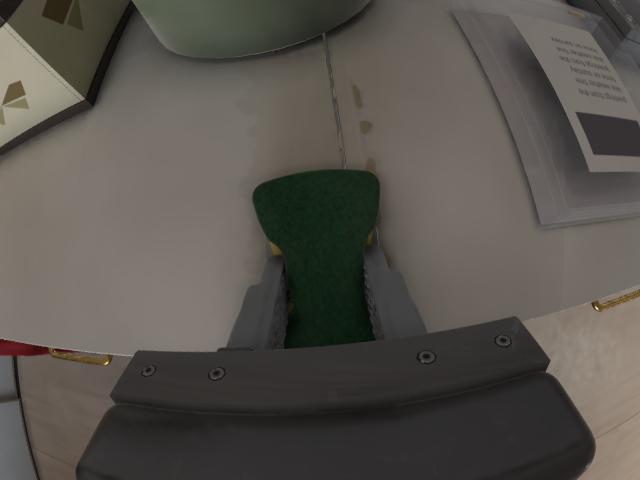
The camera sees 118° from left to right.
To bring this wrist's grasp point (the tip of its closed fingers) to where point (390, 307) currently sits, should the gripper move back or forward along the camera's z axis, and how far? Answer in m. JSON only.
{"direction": "back", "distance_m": 0.058}

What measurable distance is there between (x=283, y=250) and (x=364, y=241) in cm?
3.9

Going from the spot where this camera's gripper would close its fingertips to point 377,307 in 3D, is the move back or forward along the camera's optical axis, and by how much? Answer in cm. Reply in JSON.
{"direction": "back", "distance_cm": 5.5}

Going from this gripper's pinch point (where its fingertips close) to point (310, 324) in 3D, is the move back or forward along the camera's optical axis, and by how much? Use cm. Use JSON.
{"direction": "back", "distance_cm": 2.6}

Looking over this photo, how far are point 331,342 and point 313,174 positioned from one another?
0.081 m

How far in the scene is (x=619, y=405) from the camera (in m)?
0.842

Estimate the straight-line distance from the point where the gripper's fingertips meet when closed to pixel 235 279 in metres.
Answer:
0.055

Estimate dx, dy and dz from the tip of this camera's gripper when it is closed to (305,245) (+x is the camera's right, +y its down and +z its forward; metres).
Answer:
(-0.009, -0.011, -0.018)

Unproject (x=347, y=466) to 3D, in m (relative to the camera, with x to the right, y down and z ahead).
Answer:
(0.005, 0.039, 0.043)

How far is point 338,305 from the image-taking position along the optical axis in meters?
0.138

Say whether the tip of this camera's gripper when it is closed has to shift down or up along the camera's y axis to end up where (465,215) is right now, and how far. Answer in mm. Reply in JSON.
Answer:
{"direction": "up", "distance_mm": 29}

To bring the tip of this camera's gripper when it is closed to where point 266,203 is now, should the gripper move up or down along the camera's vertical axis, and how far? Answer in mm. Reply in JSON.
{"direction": "up", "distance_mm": 32}

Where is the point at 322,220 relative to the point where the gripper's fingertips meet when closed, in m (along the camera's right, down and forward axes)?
(-0.002, -0.023, -0.016)

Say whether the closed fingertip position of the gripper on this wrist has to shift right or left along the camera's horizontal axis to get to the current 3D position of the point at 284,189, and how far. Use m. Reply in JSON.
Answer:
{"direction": "left", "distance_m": 0.020}

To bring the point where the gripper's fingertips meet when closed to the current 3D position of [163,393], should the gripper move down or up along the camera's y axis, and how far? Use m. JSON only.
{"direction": "down", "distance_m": 0.023}

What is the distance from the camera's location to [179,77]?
223 millimetres

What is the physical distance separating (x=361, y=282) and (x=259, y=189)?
68mm

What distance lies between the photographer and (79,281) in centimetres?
18.7

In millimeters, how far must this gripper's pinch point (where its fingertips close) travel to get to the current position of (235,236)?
60

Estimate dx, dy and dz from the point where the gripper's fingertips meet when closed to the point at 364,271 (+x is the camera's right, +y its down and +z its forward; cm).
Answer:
(1.8, 0.0, -2.3)
